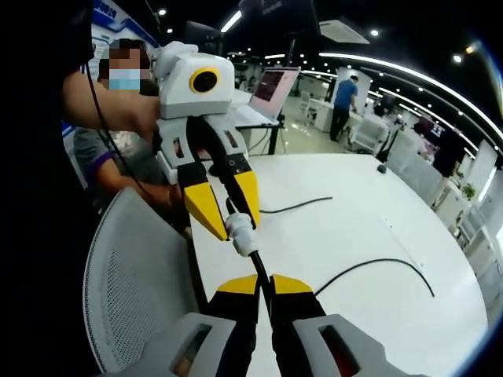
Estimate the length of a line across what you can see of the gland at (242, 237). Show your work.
Real size: about 3.5 cm
Opposite edges: (234, 213), (249, 255)
Apparent size = sqrt((249 - 234)^2 + (255 - 213)^2) = 45 px
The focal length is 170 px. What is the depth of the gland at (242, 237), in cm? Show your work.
Depth = focal length * real size / apparent size = 170 * 3.5 / 45 = 13.2 cm
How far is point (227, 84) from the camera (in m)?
0.132
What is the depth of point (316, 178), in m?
0.618
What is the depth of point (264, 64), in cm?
451.9
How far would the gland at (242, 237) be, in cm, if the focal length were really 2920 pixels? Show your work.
Depth = focal length * real size / apparent size = 2920 * 3.5 / 45 = 227.1 cm
